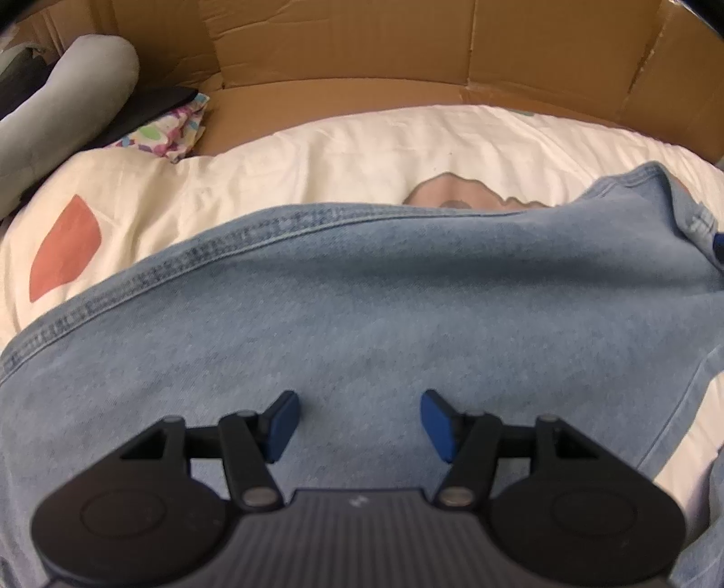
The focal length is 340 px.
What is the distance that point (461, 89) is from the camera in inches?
10.77

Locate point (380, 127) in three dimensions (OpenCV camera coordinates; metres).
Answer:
(0.021, -0.147, 0.214)

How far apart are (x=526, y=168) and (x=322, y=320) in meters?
0.186

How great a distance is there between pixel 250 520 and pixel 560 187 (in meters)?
0.265

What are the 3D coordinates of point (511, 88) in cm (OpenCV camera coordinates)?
(17.2, -26.0, 26.3)

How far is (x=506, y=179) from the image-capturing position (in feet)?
0.647

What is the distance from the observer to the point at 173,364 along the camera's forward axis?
0.153 m

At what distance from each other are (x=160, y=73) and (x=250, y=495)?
470mm

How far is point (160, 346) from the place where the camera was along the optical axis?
157 millimetres

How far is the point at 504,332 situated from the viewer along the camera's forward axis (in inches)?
5.64

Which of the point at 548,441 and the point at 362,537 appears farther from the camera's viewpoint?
the point at 548,441

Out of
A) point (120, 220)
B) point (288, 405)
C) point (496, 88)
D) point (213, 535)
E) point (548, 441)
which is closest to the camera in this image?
point (213, 535)

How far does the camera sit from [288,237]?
0.153m

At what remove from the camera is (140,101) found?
0.223 meters

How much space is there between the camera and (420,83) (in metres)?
0.280

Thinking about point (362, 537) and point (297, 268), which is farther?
point (297, 268)

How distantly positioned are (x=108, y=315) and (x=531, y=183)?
28.8cm

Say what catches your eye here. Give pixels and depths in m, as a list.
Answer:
- patterned cloth (168, 131): 0.228 m
- cream bedsheet (344, 149): 0.207 m
- flattened cardboard wall (407, 50): 0.250 m
- light blue denim garment (362, 308): 0.157 m
